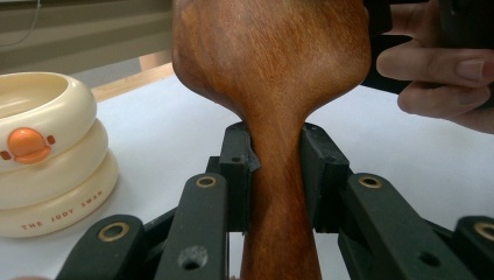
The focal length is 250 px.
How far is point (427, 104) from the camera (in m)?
0.144
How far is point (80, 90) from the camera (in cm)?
19.0
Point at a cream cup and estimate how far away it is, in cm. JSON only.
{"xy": [32, 130], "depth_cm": 15.1}
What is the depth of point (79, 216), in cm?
19.8
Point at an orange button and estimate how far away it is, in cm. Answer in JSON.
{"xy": [28, 147], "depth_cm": 15.0}
